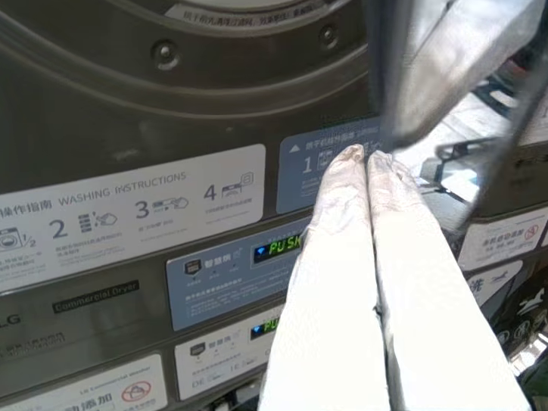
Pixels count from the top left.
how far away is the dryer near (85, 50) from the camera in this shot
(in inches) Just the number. 15.0
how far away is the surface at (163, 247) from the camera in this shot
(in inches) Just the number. 19.5
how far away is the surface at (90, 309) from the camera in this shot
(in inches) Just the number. 19.4
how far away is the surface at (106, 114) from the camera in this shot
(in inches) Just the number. 15.7
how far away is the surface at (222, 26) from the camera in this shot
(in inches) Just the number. 17.2
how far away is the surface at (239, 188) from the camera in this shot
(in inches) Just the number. 19.7
